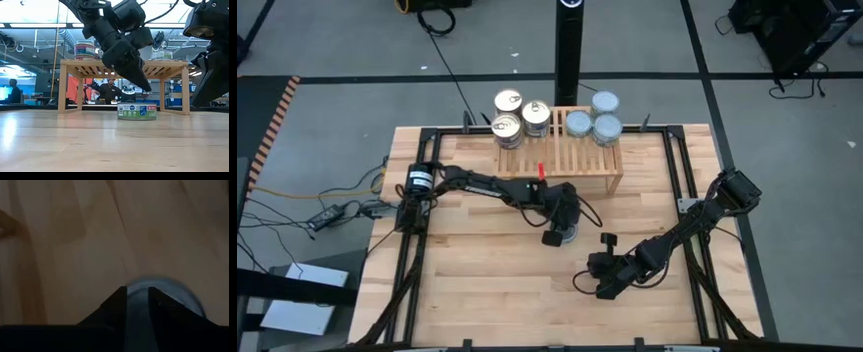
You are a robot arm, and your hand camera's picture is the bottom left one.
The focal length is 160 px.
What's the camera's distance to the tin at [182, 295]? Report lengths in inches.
Approximately 6.2in.
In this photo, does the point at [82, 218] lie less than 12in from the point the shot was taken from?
Yes
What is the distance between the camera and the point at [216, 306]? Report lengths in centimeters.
15.0cm.
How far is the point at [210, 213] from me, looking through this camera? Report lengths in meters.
0.179m.
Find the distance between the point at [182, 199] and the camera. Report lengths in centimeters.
I'd estimate 19.0cm.
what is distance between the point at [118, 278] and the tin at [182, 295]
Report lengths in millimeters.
72mm or so.
